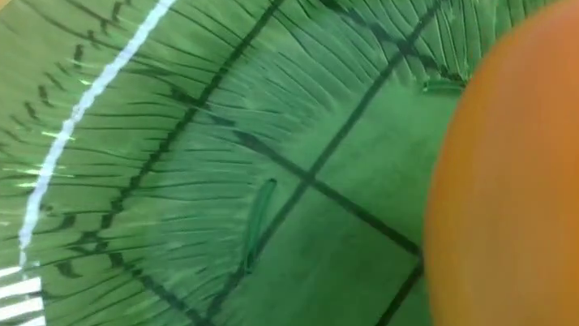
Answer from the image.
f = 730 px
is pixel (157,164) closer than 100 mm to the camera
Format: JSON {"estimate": false}
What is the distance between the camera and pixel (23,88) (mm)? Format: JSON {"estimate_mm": 217}
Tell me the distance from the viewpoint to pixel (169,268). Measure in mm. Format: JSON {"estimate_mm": 224}
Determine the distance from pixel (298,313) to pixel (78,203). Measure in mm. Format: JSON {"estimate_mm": 74}
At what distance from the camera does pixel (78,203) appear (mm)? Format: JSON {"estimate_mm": 228}
